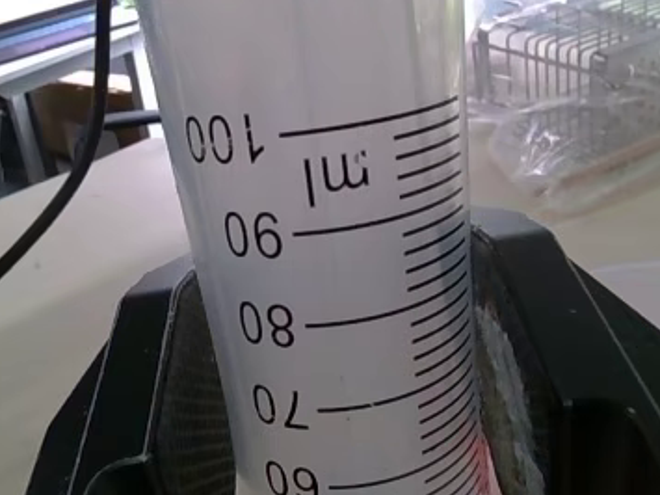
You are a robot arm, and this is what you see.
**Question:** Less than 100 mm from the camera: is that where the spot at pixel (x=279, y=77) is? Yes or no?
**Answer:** yes

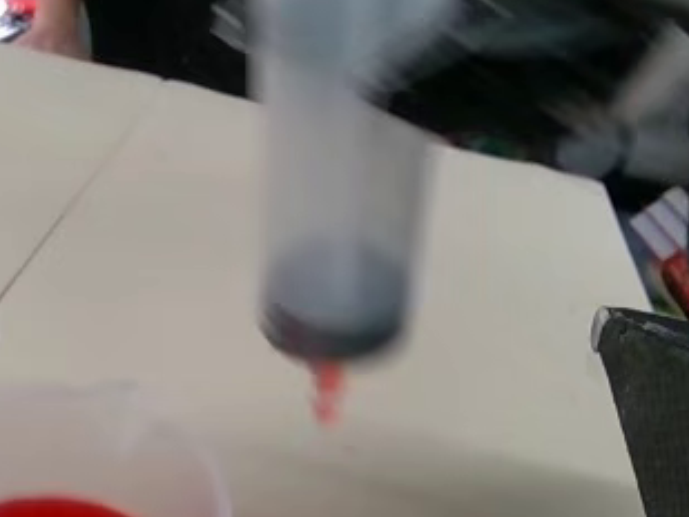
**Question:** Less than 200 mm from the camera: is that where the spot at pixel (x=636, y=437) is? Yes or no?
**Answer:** yes

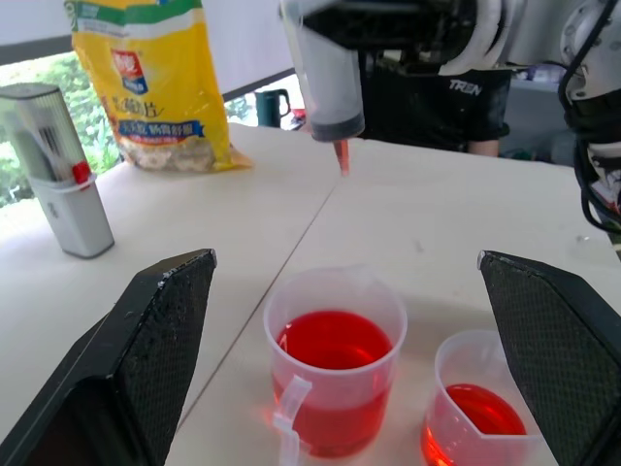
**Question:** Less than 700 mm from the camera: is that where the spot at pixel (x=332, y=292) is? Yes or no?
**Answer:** yes

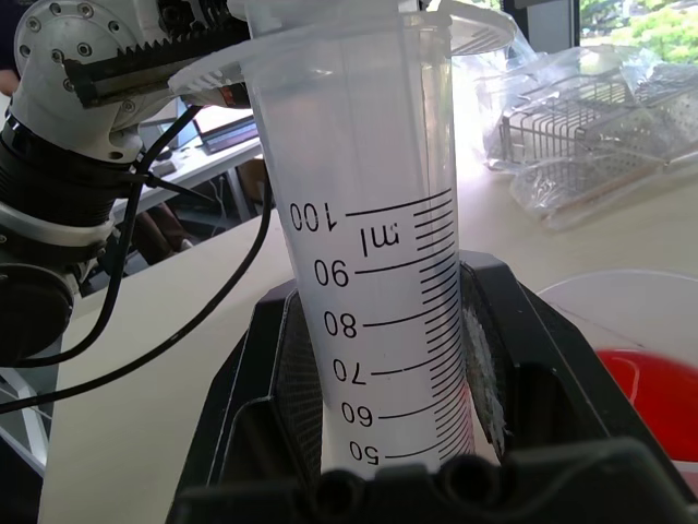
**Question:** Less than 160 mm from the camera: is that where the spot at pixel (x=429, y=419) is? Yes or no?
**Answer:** yes

